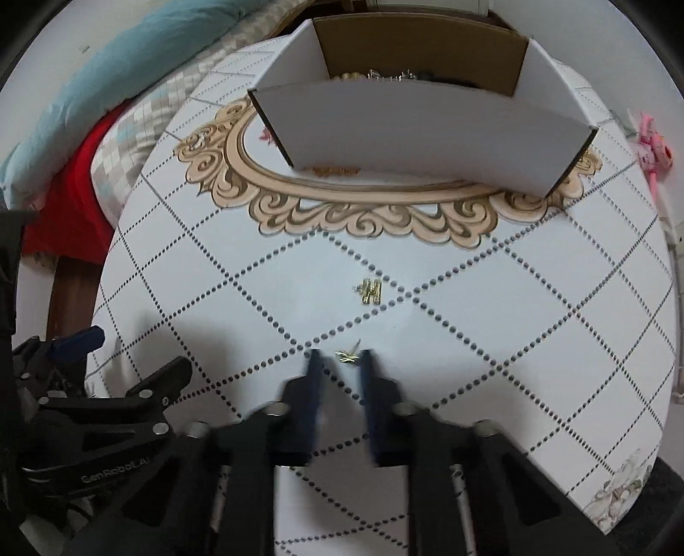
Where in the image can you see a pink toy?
[652, 149]

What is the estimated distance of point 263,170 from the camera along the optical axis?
17.1 cm

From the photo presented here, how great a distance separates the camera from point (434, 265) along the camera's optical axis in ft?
0.435

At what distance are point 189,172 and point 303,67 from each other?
0.436ft

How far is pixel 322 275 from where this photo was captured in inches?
5.64

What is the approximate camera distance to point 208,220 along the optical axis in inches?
6.72

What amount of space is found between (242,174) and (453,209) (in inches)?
5.87

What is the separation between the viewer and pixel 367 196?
0.489ft

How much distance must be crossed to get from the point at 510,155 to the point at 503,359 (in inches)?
4.26

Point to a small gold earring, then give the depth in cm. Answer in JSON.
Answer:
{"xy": [347, 355], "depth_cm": 13.1}

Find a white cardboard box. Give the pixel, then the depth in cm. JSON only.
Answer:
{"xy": [411, 129], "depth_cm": 11.2}

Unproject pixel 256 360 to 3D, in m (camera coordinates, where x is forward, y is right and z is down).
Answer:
(0.139, -0.047, 0.039)

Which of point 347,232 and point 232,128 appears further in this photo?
point 232,128

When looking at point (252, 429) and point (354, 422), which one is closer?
point (252, 429)

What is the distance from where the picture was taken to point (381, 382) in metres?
0.096

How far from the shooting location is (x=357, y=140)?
12.9 cm

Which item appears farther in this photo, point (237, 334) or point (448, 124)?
point (237, 334)

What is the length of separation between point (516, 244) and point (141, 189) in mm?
332

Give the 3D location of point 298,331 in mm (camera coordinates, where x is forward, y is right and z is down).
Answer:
(139, -22, 22)

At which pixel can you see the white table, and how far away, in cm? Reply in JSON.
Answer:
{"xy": [533, 300], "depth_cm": 11.7}

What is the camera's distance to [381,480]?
4.38 inches
